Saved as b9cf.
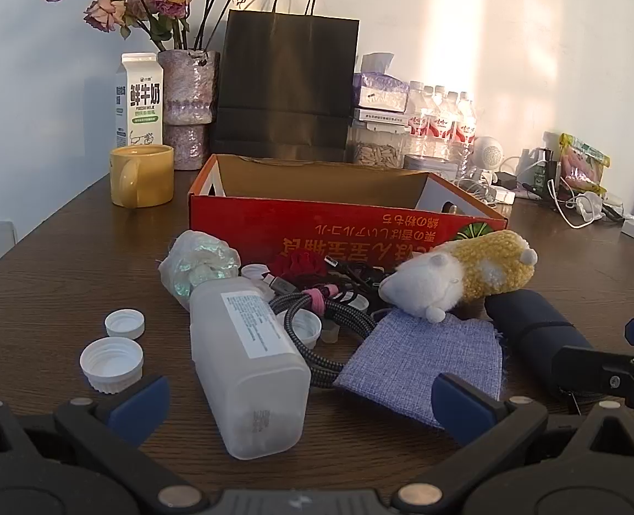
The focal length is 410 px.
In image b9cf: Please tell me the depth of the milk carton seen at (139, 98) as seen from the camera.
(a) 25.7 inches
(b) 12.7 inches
a
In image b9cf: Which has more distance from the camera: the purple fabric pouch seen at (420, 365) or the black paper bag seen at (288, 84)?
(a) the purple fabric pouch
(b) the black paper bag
b
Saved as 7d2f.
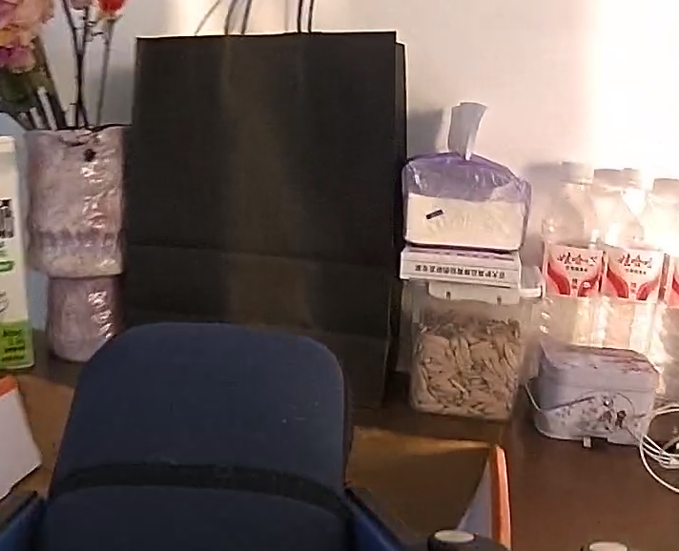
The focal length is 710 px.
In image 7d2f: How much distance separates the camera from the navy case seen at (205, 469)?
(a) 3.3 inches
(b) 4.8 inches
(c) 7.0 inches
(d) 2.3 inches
b
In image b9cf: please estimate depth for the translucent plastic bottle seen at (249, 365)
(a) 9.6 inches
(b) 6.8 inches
b
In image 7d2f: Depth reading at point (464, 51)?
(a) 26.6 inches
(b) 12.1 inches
a
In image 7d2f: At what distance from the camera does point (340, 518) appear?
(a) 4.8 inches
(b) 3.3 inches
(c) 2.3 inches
a
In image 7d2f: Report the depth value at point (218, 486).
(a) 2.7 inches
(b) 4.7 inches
b
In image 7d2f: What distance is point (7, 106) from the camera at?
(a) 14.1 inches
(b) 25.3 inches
b
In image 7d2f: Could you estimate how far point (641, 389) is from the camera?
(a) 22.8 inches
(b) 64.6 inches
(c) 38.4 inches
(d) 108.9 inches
a
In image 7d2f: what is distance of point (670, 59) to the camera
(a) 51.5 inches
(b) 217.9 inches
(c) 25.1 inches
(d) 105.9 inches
c
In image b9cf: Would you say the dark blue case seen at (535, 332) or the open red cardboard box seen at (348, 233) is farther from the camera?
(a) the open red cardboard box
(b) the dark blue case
a
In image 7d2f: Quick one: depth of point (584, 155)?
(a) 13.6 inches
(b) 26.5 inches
b
